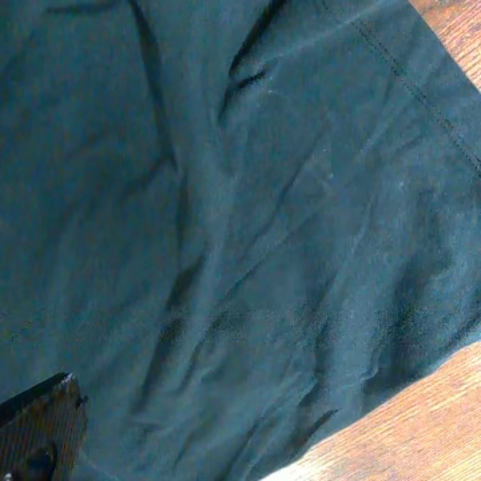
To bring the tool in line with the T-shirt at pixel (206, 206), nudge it left.
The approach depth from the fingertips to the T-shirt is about 0.17 metres.
